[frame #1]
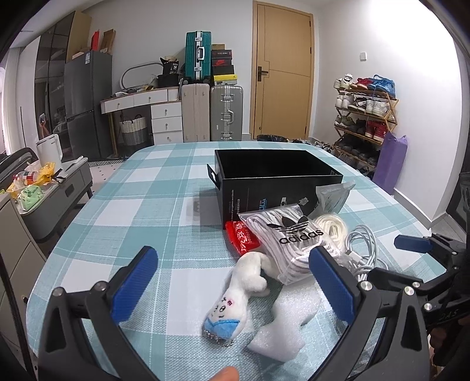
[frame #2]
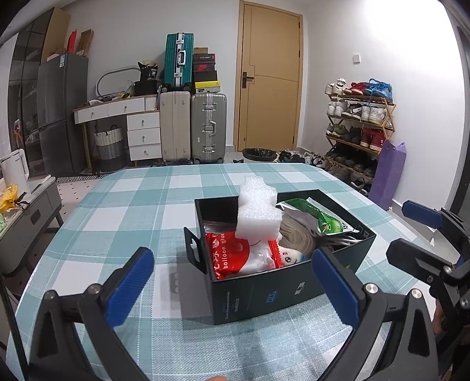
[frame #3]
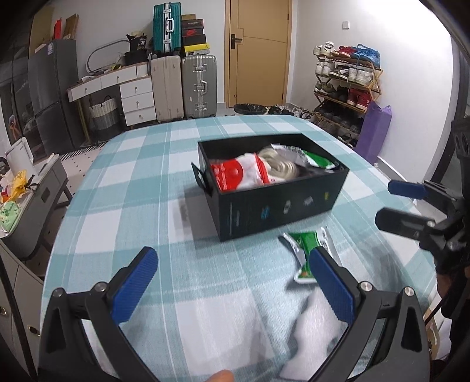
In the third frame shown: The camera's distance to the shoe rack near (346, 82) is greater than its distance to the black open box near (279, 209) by 86.7 centimeters.
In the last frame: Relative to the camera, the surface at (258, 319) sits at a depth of 13.7 centimeters.
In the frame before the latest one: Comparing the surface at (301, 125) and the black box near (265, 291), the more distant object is the surface at (301, 125).
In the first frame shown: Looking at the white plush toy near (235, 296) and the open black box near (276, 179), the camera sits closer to the white plush toy.
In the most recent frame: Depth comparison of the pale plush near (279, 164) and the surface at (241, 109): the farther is the surface at (241, 109).
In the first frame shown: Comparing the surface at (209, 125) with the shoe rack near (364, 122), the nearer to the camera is the shoe rack near (364, 122).
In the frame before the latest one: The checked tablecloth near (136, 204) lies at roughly 33.3 centimeters from the camera.
